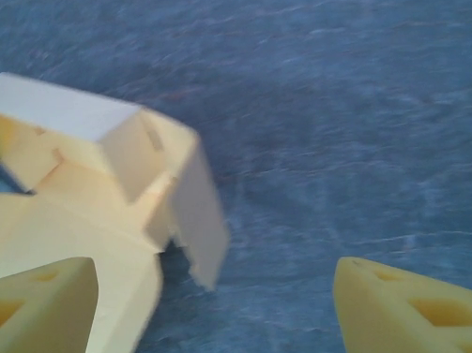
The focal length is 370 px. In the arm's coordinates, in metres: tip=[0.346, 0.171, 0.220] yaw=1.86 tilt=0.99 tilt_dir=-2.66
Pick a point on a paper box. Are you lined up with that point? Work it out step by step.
Paper box: at (88, 186)
Going straight down, the gripper lands at: (296, 317)
Gap right in the picture: about -0.157 m
Gap up in the picture: about 0.101 m
Picture right, in the arm's axes = (cos(yaw), sin(yaw)) = (cos(1.86), sin(1.86)) = (-0.285, 0.958)
Picture up, in the arm's axes = (-sin(yaw), cos(yaw)) = (-0.958, -0.285)
Move = gap right * picture right + gap up * picture up = -0.157 * (-0.285, 0.958) + 0.101 * (-0.958, -0.285) = (-0.052, -0.179) m
Goal = tip + move = (0.346, 0.171) + (-0.052, -0.179) = (0.294, -0.008) m
Distance to move = sqrt((-0.052)^2 + (-0.179)^2) = 0.186 m
Lined up (within 0.02 m)? 0.186 >= 0.02, so no
